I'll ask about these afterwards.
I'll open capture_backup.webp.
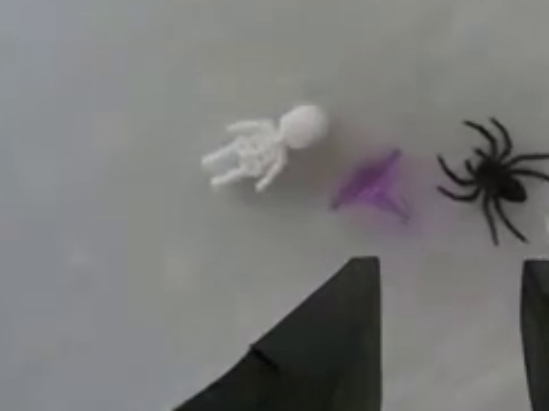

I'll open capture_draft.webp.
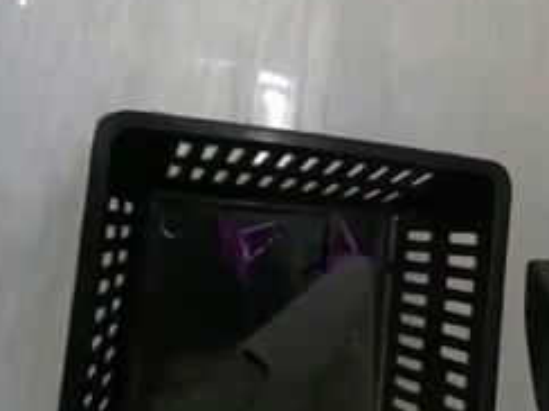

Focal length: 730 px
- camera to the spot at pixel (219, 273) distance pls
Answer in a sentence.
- The estimated depth of the spot at pixel (219, 273) from the camera is 0.235 m.
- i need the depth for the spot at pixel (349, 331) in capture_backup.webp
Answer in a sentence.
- Seen from the camera, the spot at pixel (349, 331) in capture_backup.webp lies at a depth of 0.080 m.
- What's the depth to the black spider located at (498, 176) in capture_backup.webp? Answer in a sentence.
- The estimated depth of the black spider located at (498, 176) in capture_backup.webp from the camera is 0.193 m.
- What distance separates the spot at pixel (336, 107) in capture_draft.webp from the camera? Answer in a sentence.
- The scene depth at the spot at pixel (336, 107) in capture_draft.webp is 0.247 m.
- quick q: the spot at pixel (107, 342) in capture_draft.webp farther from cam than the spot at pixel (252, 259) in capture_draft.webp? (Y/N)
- N
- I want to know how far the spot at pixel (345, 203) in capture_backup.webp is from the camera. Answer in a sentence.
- Measured from the camera, the spot at pixel (345, 203) in capture_backup.webp is 0.204 m away.
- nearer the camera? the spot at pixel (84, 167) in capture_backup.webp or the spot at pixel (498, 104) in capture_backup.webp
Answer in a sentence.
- Looking at the spot at pixel (84, 167) in capture_backup.webp and the spot at pixel (498, 104) in capture_backup.webp, the camera sits closer to the spot at pixel (498, 104) in capture_backup.webp.
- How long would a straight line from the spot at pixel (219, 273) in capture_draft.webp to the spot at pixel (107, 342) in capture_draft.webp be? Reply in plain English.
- Straight-line distance, the spot at pixel (219, 273) in capture_draft.webp to the spot at pixel (107, 342) in capture_draft.webp: 0.044 m.
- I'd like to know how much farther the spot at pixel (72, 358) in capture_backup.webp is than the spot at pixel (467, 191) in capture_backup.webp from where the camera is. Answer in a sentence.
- The spot at pixel (72, 358) in capture_backup.webp sits deeper in the scene than the spot at pixel (467, 191) in capture_backup.webp, by 0.032 m.
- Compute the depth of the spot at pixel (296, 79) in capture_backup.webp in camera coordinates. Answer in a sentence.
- The camera sees the spot at pixel (296, 79) in capture_backup.webp at a depth of 0.203 m.
